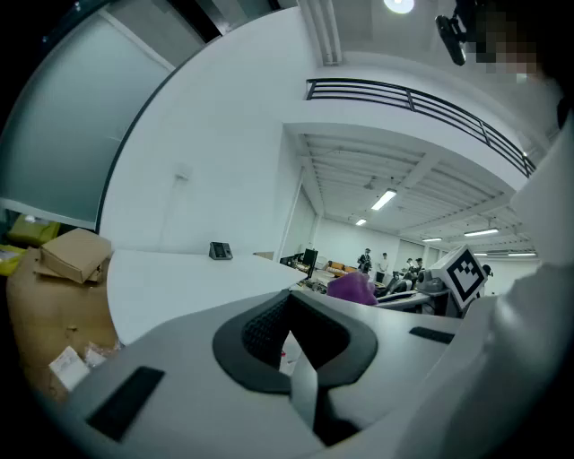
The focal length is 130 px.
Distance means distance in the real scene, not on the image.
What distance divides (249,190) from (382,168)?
2333 millimetres

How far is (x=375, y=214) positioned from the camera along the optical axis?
13.828 feet

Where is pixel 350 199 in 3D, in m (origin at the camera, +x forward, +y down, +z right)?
(3.963, -0.905, 1.969)

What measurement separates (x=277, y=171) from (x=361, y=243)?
15.480 feet

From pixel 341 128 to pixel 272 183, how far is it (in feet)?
3.55

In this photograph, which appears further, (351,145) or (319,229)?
(319,229)

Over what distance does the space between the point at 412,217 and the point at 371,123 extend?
12.241ft

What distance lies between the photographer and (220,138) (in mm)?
831

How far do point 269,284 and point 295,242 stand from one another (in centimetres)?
342.4

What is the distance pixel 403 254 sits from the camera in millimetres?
4537

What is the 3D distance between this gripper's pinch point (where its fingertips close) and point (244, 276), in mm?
730

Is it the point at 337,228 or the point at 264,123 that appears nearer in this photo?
the point at 264,123

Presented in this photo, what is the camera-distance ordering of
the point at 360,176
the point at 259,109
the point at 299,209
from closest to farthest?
the point at 259,109 < the point at 360,176 < the point at 299,209

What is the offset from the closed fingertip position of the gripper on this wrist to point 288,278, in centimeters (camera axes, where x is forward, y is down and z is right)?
(83.3, 30.9, 0.0)

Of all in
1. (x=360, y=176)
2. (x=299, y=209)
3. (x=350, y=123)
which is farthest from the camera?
(x=299, y=209)

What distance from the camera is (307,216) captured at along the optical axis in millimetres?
4582

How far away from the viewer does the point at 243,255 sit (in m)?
1.22

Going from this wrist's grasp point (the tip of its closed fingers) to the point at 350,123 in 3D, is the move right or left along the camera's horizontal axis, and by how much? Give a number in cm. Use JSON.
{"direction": "right", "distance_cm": 68.6}

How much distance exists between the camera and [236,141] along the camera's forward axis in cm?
97.3

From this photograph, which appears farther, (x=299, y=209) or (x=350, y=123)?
(x=299, y=209)

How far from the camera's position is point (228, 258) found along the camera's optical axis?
94.0 cm

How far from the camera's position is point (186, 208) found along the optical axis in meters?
0.76

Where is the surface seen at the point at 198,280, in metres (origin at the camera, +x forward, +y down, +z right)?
(0.532, 0.238, -0.405)

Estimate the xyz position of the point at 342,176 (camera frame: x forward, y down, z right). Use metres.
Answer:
(2.856, -1.195, 1.253)

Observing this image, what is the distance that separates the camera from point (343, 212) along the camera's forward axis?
211.77 inches

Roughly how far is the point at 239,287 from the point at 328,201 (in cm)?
462.4

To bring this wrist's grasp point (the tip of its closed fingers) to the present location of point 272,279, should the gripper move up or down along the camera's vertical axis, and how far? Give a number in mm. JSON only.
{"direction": "down", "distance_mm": 276}
